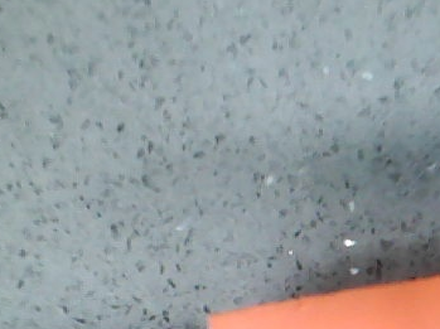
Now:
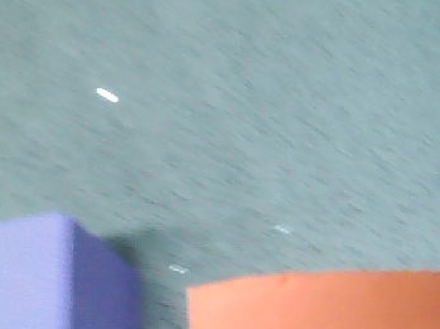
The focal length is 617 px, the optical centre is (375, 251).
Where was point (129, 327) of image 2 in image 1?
out of view
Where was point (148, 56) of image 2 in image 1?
out of view
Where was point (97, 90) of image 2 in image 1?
out of view
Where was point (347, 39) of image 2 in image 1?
out of view
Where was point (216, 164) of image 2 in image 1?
out of view
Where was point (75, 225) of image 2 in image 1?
out of view
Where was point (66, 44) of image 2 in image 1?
out of view
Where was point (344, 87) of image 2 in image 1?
out of view
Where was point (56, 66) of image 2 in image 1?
out of view
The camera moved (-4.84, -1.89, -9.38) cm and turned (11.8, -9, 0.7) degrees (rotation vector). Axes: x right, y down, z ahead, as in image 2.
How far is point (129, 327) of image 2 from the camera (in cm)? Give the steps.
In image 1: out of view, so can't triangulate
Depth by eye: about 26.4 cm
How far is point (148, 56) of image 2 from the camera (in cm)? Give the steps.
In image 1: out of view, so can't triangulate
Depth by eye: about 34.6 cm
